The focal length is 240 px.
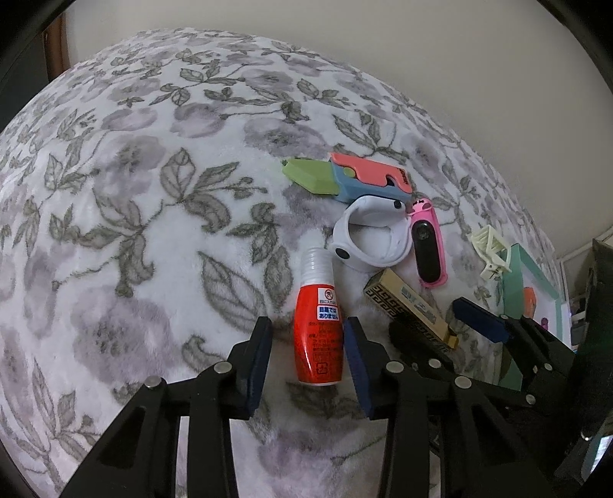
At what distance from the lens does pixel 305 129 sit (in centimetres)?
19.7

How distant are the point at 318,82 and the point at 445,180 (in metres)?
0.207

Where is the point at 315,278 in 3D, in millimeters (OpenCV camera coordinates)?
(6, 8, 128)

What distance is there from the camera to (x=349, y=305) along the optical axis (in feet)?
0.480

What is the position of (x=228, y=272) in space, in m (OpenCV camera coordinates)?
(-0.045, 0.005, 0.131)

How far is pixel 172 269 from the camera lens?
122 millimetres

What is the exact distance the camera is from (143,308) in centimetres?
10.9

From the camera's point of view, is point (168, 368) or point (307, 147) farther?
point (307, 147)

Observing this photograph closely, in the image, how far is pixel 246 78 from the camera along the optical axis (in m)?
0.210

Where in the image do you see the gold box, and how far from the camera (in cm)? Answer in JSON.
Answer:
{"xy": [412, 310], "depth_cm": 13.4}

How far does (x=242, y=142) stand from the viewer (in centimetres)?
16.9

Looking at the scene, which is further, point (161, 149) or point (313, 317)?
point (161, 149)

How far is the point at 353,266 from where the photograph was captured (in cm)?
15.4

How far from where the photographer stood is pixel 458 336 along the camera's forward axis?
0.165 m

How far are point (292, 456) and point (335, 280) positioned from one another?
11.4cm

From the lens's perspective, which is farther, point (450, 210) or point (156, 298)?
point (450, 210)

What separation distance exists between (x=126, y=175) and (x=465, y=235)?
0.323m

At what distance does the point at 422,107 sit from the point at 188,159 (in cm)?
41.0
